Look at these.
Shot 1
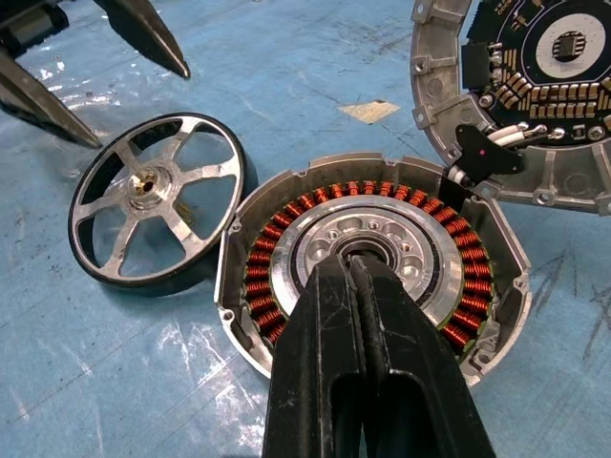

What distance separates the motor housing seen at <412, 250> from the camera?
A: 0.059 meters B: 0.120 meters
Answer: B: 0.120 meters
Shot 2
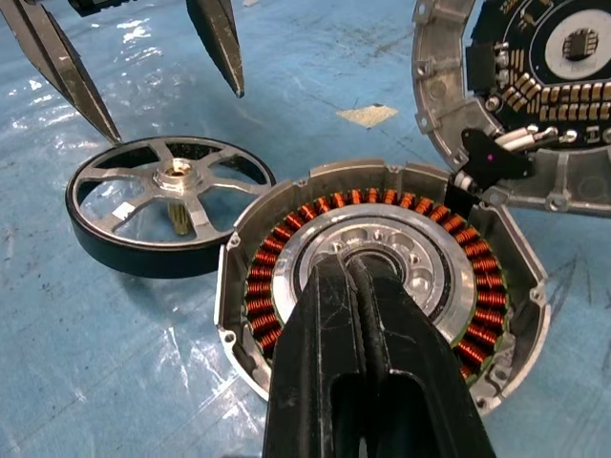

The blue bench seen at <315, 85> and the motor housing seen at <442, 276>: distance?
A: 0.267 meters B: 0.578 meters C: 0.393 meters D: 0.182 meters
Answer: D: 0.182 meters
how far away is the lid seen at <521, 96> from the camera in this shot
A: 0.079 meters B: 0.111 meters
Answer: B: 0.111 meters
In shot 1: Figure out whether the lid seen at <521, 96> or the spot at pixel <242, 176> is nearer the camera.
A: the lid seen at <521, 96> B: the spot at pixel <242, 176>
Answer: A: the lid seen at <521, 96>
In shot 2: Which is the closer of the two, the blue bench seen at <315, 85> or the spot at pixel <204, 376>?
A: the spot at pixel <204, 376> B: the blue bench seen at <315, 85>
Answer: A: the spot at pixel <204, 376>
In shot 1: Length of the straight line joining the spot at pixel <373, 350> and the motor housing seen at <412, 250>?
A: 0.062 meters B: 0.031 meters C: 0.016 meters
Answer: A: 0.062 meters
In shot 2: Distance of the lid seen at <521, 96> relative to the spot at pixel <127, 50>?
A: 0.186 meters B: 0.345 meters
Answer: B: 0.345 meters
